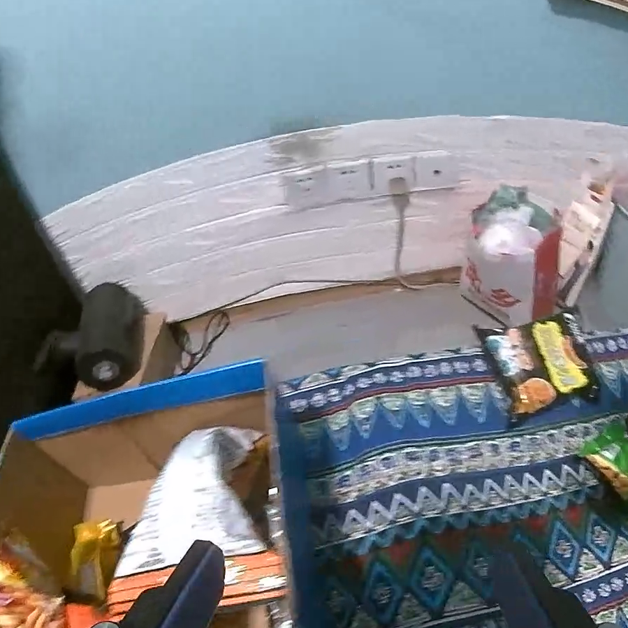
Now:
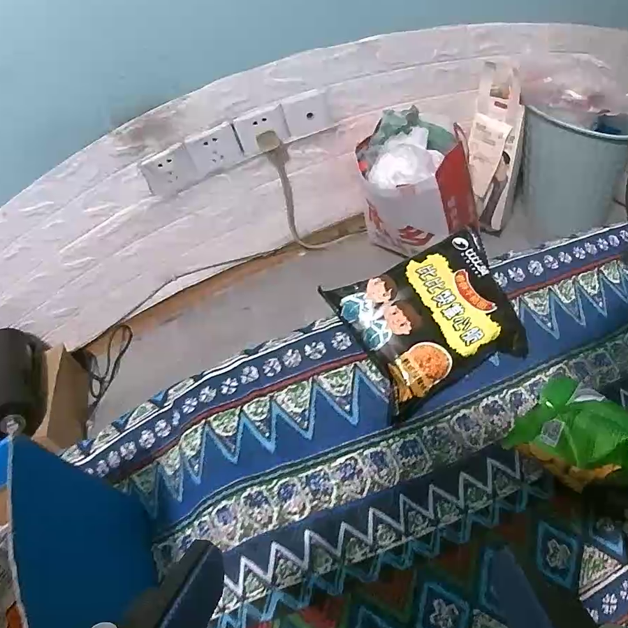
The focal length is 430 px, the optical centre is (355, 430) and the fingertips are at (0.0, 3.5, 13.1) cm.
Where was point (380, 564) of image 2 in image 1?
[490, 516]
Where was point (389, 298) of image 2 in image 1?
[521, 344]
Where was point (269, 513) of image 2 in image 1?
[420, 467]
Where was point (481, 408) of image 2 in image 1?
[563, 432]
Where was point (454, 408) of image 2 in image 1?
[546, 427]
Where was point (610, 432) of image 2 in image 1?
out of view
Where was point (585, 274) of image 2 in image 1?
out of view
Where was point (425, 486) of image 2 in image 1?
[522, 473]
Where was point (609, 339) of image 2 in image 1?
out of view
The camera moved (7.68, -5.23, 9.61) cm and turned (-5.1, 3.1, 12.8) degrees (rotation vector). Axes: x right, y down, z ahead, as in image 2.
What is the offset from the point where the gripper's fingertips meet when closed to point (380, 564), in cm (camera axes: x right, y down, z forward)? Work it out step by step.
In image 1: (490, 516)
Lens distortion: small
Corrected for the turn = (490, 516) rotated by (5.1, -3.1, -12.8) degrees = (475, 448)
Parallax in y = 448 − 564 = -116 px
Pixels from centre = 448 − 430 = 18 px
Depth = (focal length × move down − pixels from centre × move ahead) ÷ parallax = (430 × (-5.23) − 18 × 9.61) ÷ (-116) = (-2248.9 − 172.98) ÷ (-116) = -2421.88 ÷ (-116) = 20.9 cm
Right of the camera ≈ 1.2 cm
Down from the camera ≈ 6.8 cm
From the fingertips = (right, down, depth) − fingertips = (1.2, 6.8, 20.9) − (0.0, 3.5, 13.1) = (1.2, 3.3, 7.8) cm
If I closed now, would that point be between the fingertips? no
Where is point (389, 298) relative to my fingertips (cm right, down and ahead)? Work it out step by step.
In image 1: (521, 344)
Lens distortion: too large to triangulate
Depth ≈ 22.8 cm
Right of the camera ≈ 1.8 cm
Down from the camera ≈ -7.2 cm
From the fingertips = (right, down, depth) − fingertips = (1.8, -7.2, 22.8) − (0.0, 3.5, 13.1) = (1.8, -10.7, 9.7) cm
If I closed now, would that point be between the fingertips? no
